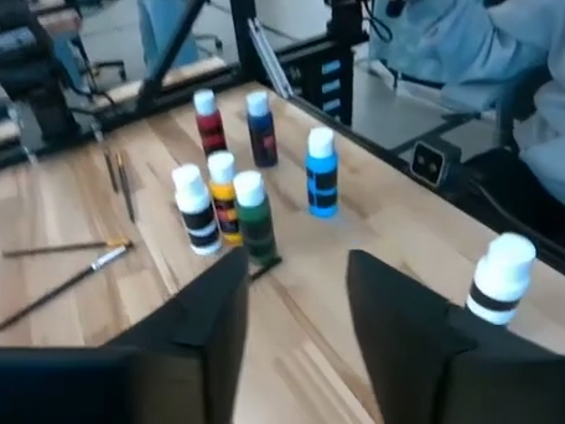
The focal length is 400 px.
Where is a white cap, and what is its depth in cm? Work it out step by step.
Position in the image: (247, 182)
Opposite edges: (246, 171), (253, 206)
Size in pixels = sqrt((253 - 246)**2 + (206 - 171)**2) = 36 px
Actual size ~ 3.3 cm
Depth = focal length * actual size / size in pixels = 400 * 3.3 / 36 = 36.7 cm
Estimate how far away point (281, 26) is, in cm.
348.2
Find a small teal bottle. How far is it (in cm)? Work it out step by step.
Position in the image: (321, 155)
Opposite edges: (306, 172), (337, 172)
Size in pixels = 337 - 306 = 31 px
Actual size ~ 3.3 cm
Depth = focal length * actual size / size in pixels = 400 * 3.3 / 31 = 42.6 cm
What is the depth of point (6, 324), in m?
0.393
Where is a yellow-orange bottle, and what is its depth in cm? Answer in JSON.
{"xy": [219, 159], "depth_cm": 39.7}
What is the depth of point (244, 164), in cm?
56.5
